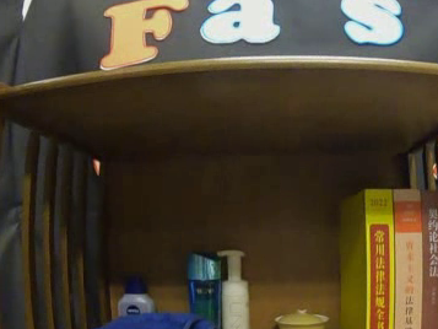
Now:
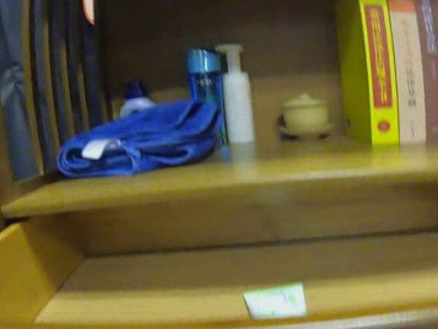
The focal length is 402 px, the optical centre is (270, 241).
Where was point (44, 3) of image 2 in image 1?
[47, 179]
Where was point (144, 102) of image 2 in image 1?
[142, 299]
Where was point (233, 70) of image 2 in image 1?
[233, 278]
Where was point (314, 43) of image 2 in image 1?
[317, 244]
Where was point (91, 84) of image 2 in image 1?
[90, 270]
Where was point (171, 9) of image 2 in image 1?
[177, 196]
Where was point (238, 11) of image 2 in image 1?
[244, 202]
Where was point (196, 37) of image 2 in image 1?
[199, 229]
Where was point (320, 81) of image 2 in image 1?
[320, 291]
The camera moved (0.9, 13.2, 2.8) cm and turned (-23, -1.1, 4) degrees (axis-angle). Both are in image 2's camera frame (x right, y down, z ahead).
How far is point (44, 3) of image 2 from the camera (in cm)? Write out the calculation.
In image 1: (47, 179)
Lens distortion: too large to triangulate
Estimated depth ≈ 42.5 cm
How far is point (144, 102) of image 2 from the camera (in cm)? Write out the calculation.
In image 1: (142, 299)
Lens distortion: too large to triangulate
Estimated depth ≈ 65.2 cm
